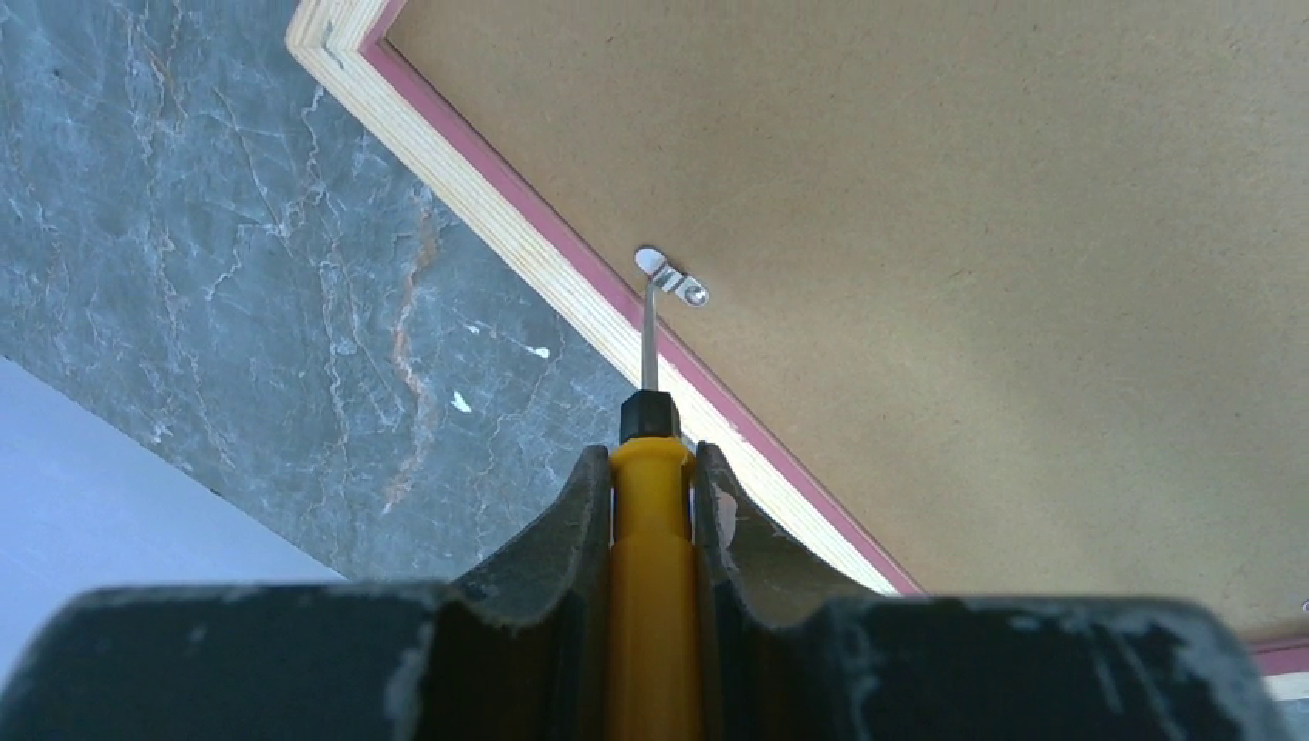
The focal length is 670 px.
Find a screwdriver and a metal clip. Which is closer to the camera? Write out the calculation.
Screwdriver: at (652, 710), depth ~ 8.5 cm
Metal clip: at (670, 278), depth ~ 18.8 cm
Comparison: 8.5 < 18.8
Answer: screwdriver
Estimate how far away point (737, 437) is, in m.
0.214
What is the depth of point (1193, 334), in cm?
15.8
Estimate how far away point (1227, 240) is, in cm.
14.4
